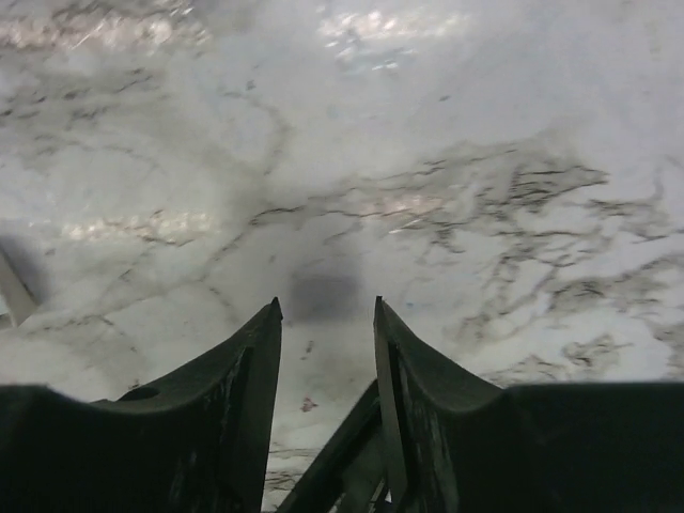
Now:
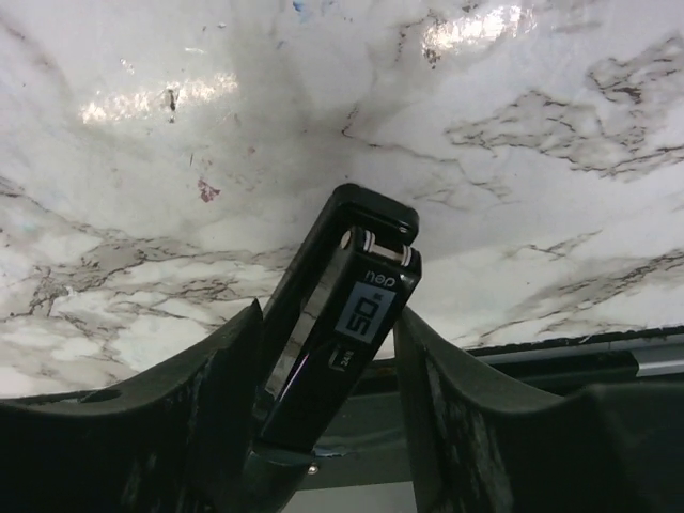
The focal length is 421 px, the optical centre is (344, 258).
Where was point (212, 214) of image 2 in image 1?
[304, 421]
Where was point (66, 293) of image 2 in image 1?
hidden
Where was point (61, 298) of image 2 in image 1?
hidden
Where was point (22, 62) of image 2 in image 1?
[219, 317]
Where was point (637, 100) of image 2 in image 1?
[590, 365]
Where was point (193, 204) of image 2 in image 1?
[294, 413]
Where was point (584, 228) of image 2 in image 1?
hidden
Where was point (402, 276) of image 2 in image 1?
moved
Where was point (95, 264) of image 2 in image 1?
hidden
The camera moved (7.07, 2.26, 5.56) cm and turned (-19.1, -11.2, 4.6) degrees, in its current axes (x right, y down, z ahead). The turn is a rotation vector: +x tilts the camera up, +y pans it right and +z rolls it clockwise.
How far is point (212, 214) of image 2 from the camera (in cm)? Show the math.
In image 1: (304, 421)
Lens distortion: small
With the camera's turn undone = (304, 421) rotated by (19.1, 11.2, -4.6) degrees = (394, 272)
Disparity in x = 394 - 212 = 182 px
Pixels from centre = 394 - 344 = 50 px
Depth = (focal length × move right - pixels from centre × move ahead) / disparity = (421 × 7.07 - 50 × 5.56) / 182 = (2976.47 - 278) / 182 = 2698.47 / 182 = 14.8 cm
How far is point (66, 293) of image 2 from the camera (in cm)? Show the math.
In image 1: hidden, so can't triangulate
Depth ≈ 17.4 cm
